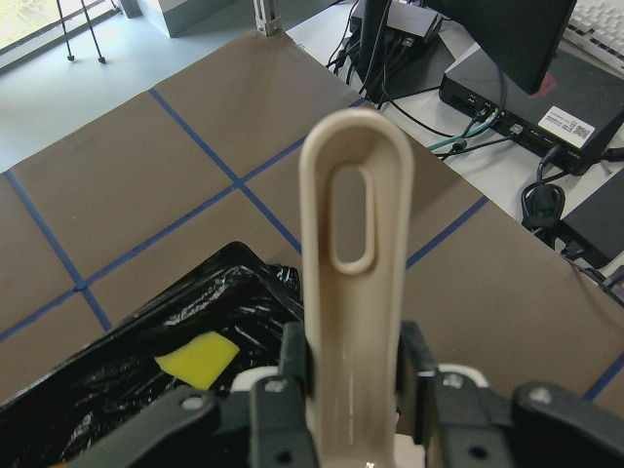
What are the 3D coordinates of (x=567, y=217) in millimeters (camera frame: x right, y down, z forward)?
(346, -21, 634)

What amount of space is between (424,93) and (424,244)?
0.341 meters

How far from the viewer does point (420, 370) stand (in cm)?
12.1

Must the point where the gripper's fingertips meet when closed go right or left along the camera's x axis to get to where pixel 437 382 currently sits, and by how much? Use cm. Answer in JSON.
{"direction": "right", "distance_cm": 1.7}

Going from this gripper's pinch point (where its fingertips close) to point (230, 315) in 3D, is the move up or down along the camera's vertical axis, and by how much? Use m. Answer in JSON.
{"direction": "down", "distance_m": 0.046}

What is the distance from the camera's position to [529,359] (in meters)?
0.504

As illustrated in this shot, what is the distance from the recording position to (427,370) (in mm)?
120

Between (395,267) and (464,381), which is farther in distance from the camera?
(395,267)

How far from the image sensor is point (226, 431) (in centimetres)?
10.1

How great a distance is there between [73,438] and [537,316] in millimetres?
517

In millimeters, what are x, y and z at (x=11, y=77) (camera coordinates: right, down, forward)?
(-1268, -639, 1859)

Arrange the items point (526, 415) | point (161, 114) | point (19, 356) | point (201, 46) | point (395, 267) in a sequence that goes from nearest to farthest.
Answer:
point (526, 415) < point (395, 267) < point (19, 356) < point (161, 114) < point (201, 46)

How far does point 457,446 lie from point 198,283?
39.0 cm

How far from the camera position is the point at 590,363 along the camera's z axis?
50.0 cm

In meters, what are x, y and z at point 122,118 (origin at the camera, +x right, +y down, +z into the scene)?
(-0.297, -0.172, 0.684)

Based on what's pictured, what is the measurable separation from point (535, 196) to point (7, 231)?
0.732 metres

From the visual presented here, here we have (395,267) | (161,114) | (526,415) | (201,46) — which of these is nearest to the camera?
(526,415)

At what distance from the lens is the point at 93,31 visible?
192.7 centimetres

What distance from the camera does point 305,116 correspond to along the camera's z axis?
675 mm

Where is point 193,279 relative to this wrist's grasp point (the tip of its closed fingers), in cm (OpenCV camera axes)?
(-13.4, 0.7, 28.4)

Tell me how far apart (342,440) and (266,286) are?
0.280 meters

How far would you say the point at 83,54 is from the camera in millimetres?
1908

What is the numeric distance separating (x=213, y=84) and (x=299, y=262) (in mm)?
337

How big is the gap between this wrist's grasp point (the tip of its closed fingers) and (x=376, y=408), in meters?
0.026

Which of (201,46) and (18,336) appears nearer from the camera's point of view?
(18,336)

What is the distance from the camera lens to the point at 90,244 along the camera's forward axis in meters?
0.586

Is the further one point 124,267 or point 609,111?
point 609,111
